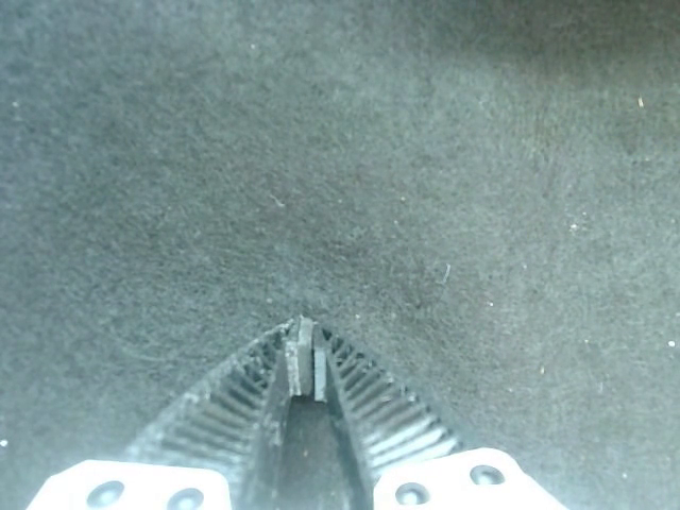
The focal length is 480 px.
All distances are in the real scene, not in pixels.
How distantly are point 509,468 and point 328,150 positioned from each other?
8.3 cm

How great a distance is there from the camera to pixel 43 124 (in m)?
0.12

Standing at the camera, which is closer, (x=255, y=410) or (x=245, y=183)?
(x=255, y=410)

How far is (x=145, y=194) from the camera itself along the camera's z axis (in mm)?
121

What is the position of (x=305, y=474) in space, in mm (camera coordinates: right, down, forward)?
(-8, 63, 135)

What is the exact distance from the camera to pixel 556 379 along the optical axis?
12.8cm

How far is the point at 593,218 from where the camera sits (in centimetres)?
12.6

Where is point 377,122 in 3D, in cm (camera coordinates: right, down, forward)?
(1.1, -3.0, 11.8)

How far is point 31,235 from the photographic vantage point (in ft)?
0.38

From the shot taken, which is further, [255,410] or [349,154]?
[349,154]

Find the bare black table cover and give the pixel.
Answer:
(425, 159)

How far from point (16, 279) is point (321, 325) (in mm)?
74

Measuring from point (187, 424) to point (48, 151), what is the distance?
8.1cm

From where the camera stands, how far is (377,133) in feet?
0.39

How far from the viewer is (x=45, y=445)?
0.393ft

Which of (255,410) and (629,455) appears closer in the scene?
(255,410)

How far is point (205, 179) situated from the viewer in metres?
0.13

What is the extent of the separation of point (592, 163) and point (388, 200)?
0.05m
